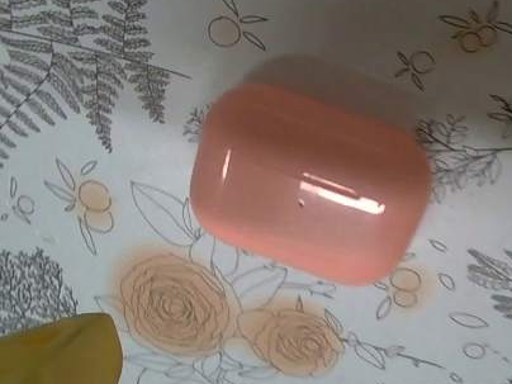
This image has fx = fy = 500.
| fingertip-to-pink charging case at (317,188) displacement | 4mm left, then 11mm up, then 35mm forward |
